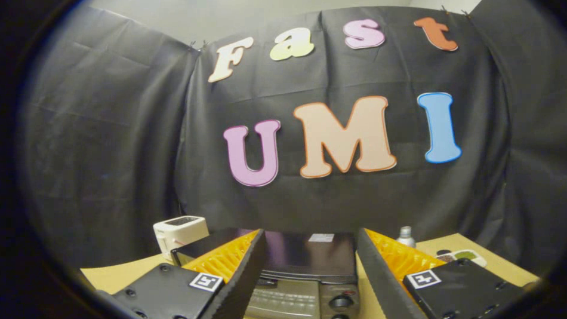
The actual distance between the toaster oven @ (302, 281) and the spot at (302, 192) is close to 0.510 m.
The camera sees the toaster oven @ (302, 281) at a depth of 0.223 m.
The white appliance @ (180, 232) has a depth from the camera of 0.540 m.
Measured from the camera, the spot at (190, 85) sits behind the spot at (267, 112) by 0.237 m.
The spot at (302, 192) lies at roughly 0.727 m from the camera.
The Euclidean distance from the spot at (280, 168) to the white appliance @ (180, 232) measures 0.469 m.
